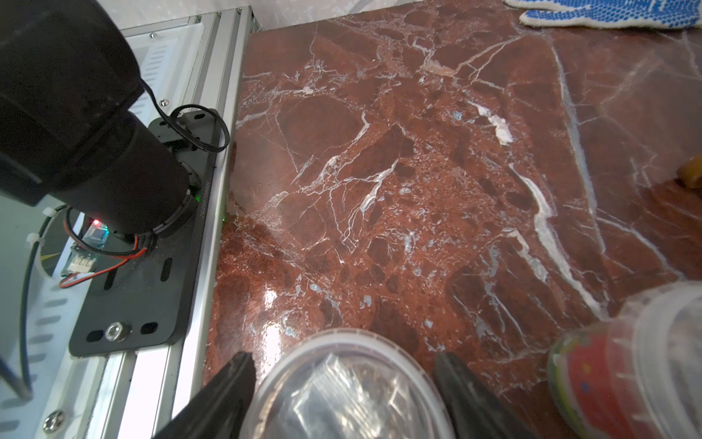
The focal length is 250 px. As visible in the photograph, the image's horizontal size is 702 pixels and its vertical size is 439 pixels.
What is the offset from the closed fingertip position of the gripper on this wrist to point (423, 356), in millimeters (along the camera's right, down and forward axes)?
(45, 20, 44)

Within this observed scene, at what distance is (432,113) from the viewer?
22.3cm

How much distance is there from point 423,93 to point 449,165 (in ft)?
0.275

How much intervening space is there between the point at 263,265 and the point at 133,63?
0.125 meters

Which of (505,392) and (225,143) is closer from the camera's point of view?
(505,392)

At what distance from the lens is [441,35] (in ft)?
0.905

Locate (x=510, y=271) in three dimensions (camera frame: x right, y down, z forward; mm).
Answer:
(105, 30, 154)

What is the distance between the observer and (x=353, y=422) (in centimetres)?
8.0

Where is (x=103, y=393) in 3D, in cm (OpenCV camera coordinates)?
(-14.2, 9.5, 14.6)

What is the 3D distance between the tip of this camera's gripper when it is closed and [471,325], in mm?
88

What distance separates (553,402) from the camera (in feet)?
0.403

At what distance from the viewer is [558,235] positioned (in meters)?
0.161

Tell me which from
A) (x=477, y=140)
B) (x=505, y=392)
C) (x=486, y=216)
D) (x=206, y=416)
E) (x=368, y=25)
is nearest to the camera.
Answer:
(x=206, y=416)

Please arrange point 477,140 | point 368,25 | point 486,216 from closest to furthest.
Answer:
point 486,216 < point 477,140 < point 368,25

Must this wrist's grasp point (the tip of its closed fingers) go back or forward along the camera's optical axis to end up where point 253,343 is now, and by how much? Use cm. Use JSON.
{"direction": "forward", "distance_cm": 5.6}

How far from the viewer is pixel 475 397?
0.070 m

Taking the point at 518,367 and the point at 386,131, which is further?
the point at 386,131

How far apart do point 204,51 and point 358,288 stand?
0.341 metres

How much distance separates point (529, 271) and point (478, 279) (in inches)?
1.23

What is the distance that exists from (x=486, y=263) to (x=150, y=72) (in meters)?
0.407

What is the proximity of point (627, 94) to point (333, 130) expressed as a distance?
0.826 ft

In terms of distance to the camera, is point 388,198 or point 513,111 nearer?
point 388,198

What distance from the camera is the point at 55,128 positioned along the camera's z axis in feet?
0.347

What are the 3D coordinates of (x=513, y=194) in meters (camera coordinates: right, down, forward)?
(0.123, -0.018, 0.178)

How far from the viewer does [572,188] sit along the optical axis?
17.5 cm

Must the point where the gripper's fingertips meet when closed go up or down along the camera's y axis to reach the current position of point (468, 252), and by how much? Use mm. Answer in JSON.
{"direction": "up", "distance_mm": 32}

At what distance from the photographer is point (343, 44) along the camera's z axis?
11.38 inches
